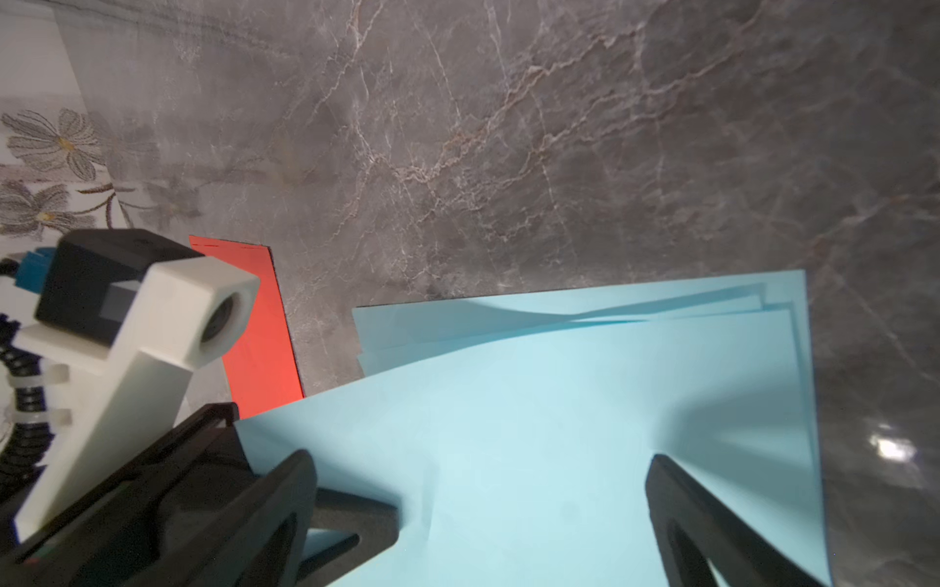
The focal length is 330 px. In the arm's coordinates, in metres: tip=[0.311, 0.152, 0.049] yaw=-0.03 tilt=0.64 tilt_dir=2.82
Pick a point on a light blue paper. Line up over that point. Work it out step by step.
Light blue paper: at (507, 453)
Where the gripper would land: (537, 404)
Error right in the image ≈ -0.009 m
Error up in the image ≈ -0.022 m
Image right, in the arm's axes = (cos(yaw), sin(yaw)) = (cos(-0.03), sin(-0.03)) = (1.000, -0.030)
Image up, in the arm's axes = (-sin(yaw), cos(yaw)) = (0.030, 1.000)
Move = error right × image right + error up × image up = -0.009 × (1.000, -0.030) + (-0.022) × (0.030, 1.000) = (-0.010, -0.022) m
New position = tip + move = (0.311, 0.152) + (-0.010, -0.022) = (0.301, 0.130) m
Distance to move = √((-0.010)² + (-0.022)²) = 0.024 m
Lined up already (within 0.02 m)? 0.024 ≥ 0.02, so no
